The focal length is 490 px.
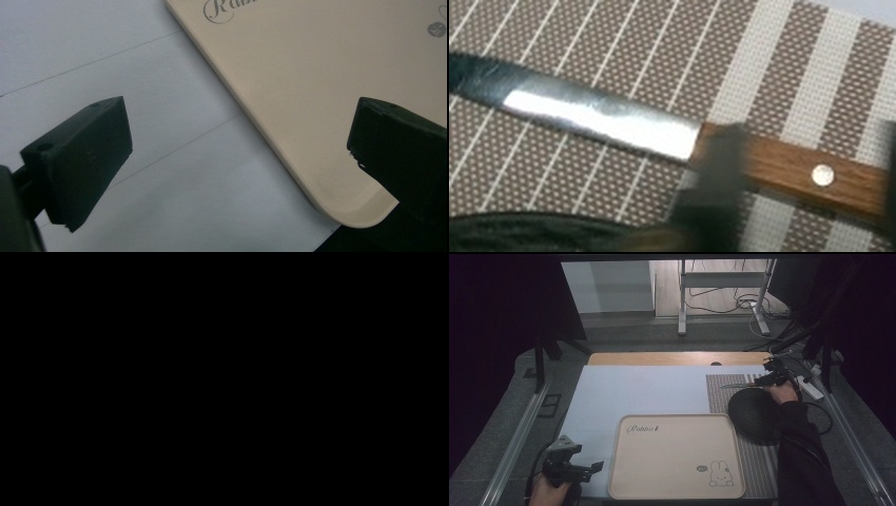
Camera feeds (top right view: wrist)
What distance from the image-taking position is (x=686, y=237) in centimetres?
7.1

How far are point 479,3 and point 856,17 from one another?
12.5 centimetres

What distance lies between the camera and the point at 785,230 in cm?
13.1

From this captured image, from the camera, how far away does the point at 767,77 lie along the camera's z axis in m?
0.148

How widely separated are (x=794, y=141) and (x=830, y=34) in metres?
0.038

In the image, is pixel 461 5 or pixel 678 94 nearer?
pixel 678 94

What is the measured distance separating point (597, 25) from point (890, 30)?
0.309ft

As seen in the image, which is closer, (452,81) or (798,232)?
(798,232)

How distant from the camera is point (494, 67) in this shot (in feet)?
0.546

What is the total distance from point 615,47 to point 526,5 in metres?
0.035

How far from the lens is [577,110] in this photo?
156 millimetres

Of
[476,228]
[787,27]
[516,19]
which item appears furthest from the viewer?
[516,19]

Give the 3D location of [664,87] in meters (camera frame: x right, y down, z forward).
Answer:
(-0.002, -0.012, 0.153)

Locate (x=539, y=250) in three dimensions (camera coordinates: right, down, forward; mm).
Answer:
(-30, 29, 121)

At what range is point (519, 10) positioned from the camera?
17.3 cm

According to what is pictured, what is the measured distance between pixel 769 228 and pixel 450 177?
9.5 centimetres

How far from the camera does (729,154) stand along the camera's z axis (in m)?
0.087

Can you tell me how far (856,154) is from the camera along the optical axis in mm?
134

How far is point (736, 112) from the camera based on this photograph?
146 millimetres

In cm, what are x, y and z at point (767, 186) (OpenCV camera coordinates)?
(2.6, 1.6, 12.8)

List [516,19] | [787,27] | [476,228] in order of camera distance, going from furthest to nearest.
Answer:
[516,19] > [787,27] > [476,228]

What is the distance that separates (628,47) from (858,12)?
75 mm

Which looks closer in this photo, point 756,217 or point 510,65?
point 756,217
